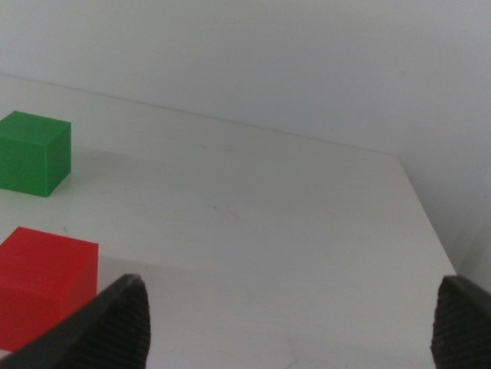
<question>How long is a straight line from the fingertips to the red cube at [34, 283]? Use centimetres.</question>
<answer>roughly 20.0 cm</answer>
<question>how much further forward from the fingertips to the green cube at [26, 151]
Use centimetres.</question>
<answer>Roughly 28.4 cm.</answer>
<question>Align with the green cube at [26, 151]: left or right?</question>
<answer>I'm going with left.</answer>
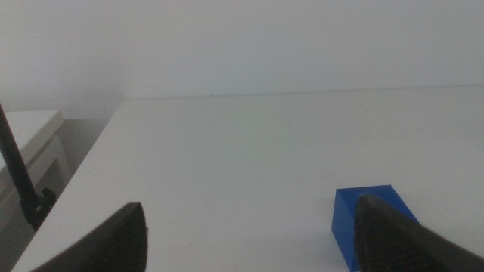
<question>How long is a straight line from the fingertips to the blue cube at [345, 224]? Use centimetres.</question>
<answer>roughly 20.4 cm</answer>
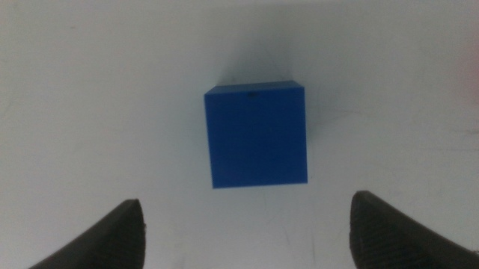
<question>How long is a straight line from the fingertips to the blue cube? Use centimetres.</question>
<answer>roughly 5.7 cm</answer>
